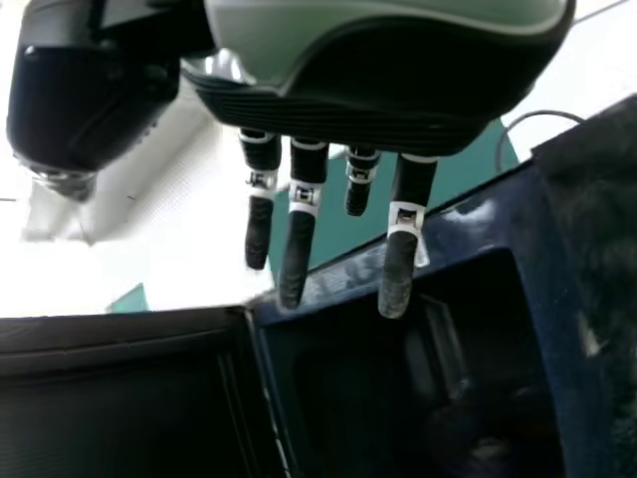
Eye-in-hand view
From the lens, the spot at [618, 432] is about 10.8 cm away.
